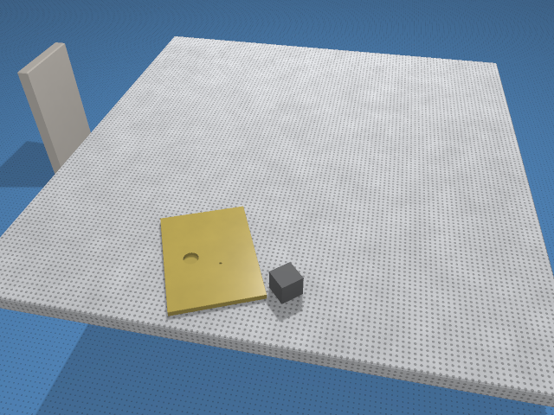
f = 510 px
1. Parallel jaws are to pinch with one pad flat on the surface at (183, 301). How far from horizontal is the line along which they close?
90 degrees.
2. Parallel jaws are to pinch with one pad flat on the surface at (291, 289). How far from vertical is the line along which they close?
89 degrees.
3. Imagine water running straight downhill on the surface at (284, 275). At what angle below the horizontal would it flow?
0 degrees.
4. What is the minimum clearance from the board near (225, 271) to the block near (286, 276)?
0.008 meters.
